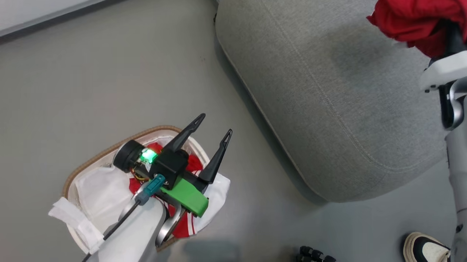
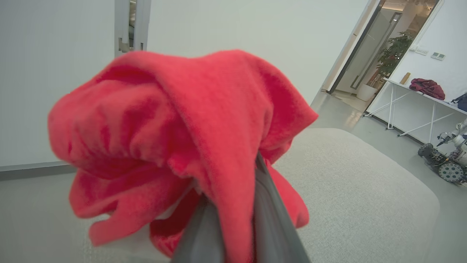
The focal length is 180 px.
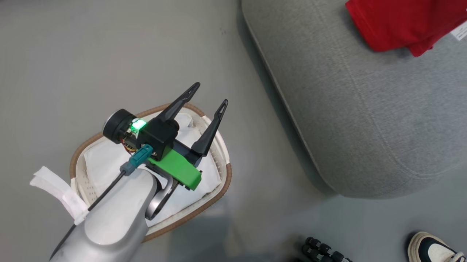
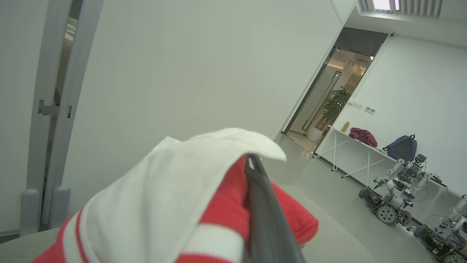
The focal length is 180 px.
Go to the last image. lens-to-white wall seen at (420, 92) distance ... 8.6 ft
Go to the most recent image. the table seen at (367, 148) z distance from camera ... 10.1 ft
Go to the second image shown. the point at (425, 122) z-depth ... 8.6 ft
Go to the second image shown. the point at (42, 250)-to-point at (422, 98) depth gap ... 7.3 ft
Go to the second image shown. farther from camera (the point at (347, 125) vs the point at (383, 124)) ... The point at (383, 124)
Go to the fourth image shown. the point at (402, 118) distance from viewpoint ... 9.1 ft
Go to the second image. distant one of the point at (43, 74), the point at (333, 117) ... The point at (333, 117)
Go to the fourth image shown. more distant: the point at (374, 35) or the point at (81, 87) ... The point at (374, 35)
